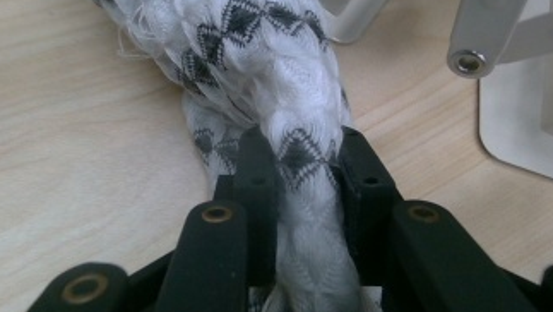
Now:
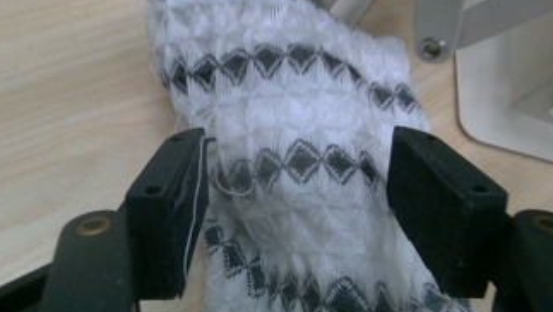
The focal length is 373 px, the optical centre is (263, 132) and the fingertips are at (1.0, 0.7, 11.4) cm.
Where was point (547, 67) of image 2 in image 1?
out of view
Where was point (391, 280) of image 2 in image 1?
out of view
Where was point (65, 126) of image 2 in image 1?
[36, 119]
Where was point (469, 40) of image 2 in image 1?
[516, 56]
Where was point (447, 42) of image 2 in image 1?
[489, 55]
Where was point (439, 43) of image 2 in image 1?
[478, 56]
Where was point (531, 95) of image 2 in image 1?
out of view
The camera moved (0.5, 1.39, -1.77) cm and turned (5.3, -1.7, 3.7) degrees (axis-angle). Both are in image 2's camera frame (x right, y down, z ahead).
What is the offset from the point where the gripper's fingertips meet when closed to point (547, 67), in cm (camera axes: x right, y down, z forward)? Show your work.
Same point in image 1: out of view, so can't triangulate
Estimated depth ≈ 12.7 cm
Right of the camera = (x - centre x) · depth / focal length = (547 - 263) · 12.7 / 373 = 9.7 cm
Down from the camera = (y - centre y) · depth / focal length = (67 - 132) · 12.7 / 373 = -2.2 cm
From the fingertips = (right, down, depth) - fingertips = (9.7, -2.2, 12.7) - (1.0, 0.7, 11.4) = (8.7, -2.9, 1.3) cm
Between the fingers? no
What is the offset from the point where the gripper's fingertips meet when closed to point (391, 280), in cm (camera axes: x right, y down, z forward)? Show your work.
Same point in image 1: out of view, so can't triangulate
Estimated depth ≈ 8.4 cm
Right of the camera = (x - centre x) · depth / focal length = (391 - 263) · 8.4 / 373 = 2.9 cm
Down from the camera = (y - centre y) · depth / focal length = (280 - 132) · 8.4 / 373 = 3.3 cm
From the fingertips = (right, down, depth) - fingertips = (2.9, 3.3, 8.4) - (1.0, 0.7, 11.4) = (1.9, 2.6, -3.0) cm
Between the fingers? maybe
